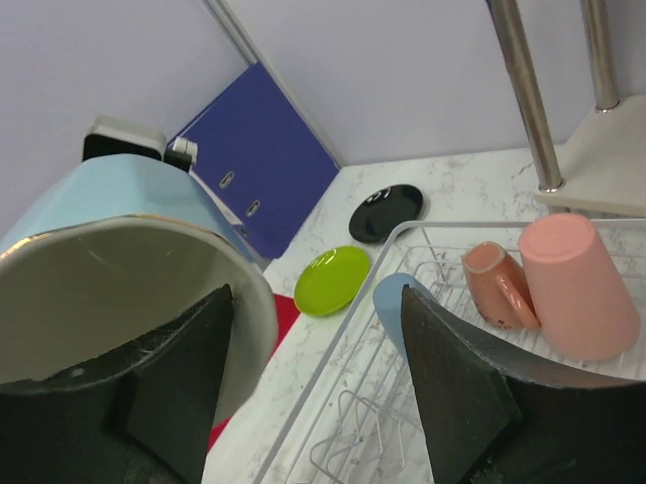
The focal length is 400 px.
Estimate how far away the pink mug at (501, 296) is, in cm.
44.4
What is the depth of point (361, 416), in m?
0.49
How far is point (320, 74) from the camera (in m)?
0.80
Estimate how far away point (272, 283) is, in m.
0.81
